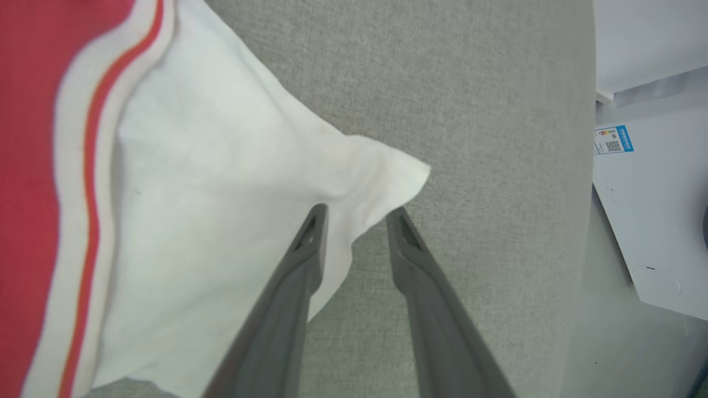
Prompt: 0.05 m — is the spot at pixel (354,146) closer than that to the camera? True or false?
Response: false

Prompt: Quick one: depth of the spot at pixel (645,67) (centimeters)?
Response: 58.0 cm from the camera.

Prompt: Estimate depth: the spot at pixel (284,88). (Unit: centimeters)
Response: Roughly 11.3 cm.

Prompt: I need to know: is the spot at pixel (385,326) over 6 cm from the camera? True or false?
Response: true

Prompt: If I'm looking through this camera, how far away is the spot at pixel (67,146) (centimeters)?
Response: Somewhere near 8.4 cm.

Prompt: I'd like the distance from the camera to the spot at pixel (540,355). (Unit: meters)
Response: About 0.189 m from the camera.

